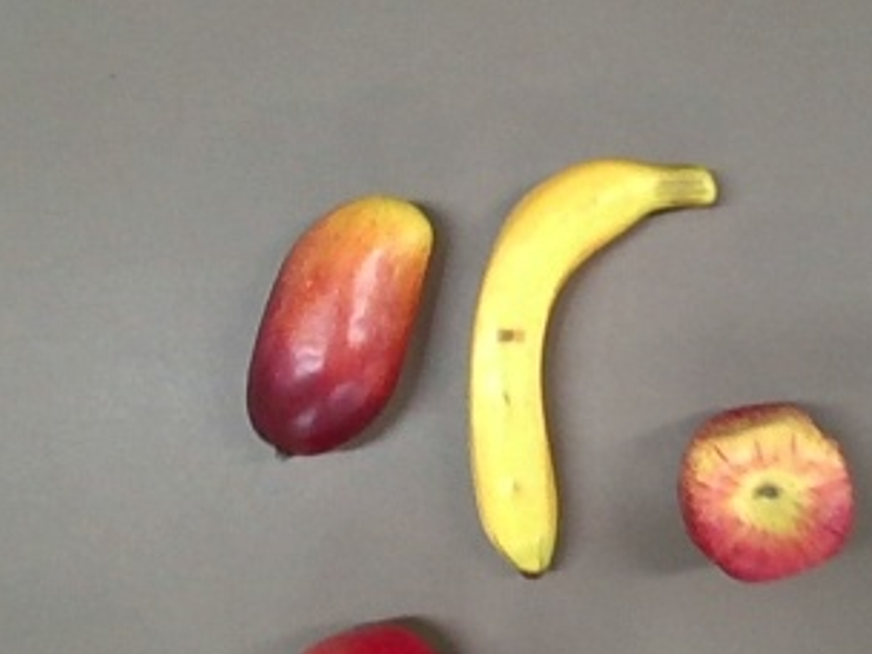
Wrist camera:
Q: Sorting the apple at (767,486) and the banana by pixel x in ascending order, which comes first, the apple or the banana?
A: The banana
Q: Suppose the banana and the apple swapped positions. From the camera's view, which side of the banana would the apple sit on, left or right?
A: Left
